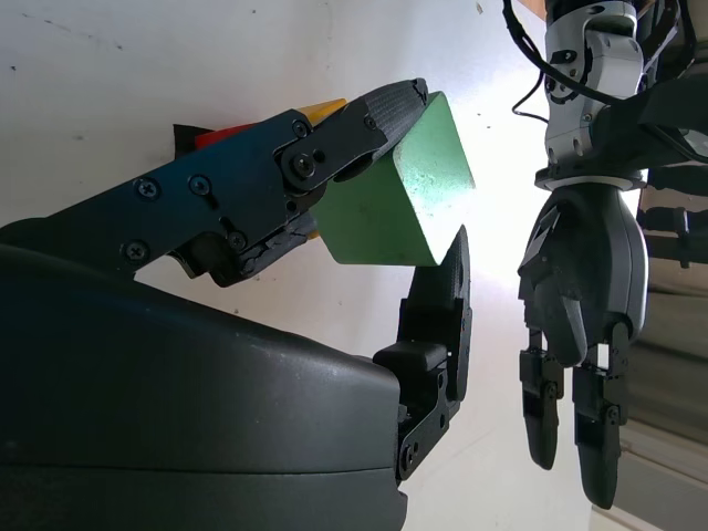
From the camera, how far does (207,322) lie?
0.202 ft

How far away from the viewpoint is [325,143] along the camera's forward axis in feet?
0.31

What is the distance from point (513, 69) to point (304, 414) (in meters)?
0.43

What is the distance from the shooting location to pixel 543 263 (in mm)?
264

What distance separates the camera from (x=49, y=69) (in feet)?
0.66

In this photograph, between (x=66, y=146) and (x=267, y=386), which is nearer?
(x=267, y=386)

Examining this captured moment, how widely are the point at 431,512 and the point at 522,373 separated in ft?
0.77

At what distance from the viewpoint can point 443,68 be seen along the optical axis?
0.36 meters

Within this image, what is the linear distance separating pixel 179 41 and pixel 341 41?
10.9 centimetres

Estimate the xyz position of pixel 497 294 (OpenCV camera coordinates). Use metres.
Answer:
(0.140, 0.029, 0.456)

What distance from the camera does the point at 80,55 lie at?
0.680 feet

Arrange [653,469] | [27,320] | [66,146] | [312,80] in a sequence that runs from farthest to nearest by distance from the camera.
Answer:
[653,469] > [312,80] > [66,146] > [27,320]

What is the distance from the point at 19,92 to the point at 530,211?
1.428 ft

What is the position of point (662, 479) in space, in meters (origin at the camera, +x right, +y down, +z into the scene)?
(1.078, 0.769, 1.555)

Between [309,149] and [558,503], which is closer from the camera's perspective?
[309,149]

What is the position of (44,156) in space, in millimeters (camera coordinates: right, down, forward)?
(-152, -52, 205)

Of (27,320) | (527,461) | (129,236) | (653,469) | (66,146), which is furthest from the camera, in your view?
(653,469)

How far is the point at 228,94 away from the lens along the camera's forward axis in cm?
25.4

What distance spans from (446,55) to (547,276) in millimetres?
208

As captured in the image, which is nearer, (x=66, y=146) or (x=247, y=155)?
(x=247, y=155)

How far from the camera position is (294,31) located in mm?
273

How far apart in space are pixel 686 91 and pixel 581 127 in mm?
68

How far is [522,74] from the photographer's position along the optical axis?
425 millimetres
